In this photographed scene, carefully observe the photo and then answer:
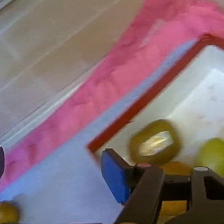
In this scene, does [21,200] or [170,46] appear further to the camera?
[170,46]

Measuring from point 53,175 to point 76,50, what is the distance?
7.87 inches

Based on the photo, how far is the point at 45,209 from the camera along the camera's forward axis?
34.6 cm

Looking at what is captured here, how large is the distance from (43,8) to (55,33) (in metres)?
0.044

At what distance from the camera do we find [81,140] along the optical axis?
39.5 centimetres

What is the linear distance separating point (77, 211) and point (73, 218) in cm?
1.1

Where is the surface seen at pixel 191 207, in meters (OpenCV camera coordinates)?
(0.024, 0.028, 0.071)

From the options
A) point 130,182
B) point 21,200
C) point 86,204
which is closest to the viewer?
point 130,182

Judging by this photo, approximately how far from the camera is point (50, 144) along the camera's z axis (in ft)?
1.363

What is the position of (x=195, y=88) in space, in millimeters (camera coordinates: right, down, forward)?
(123, -31, 365)

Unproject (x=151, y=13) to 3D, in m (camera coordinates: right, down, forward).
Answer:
(0.074, -0.165, 0.423)

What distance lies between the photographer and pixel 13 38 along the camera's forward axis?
0.344m

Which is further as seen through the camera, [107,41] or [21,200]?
[107,41]

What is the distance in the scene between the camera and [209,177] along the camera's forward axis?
0.288 ft

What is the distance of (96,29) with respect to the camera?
404 millimetres

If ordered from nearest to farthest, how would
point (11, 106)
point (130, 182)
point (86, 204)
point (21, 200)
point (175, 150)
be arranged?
point (130, 182)
point (175, 150)
point (86, 204)
point (21, 200)
point (11, 106)

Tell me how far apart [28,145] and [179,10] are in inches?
13.54

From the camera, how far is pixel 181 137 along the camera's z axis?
333 millimetres

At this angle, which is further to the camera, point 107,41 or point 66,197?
point 107,41

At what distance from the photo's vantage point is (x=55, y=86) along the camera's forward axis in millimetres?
428

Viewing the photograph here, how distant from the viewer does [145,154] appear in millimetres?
295

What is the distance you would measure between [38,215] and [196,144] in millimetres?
234

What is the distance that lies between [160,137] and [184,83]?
0.318ft
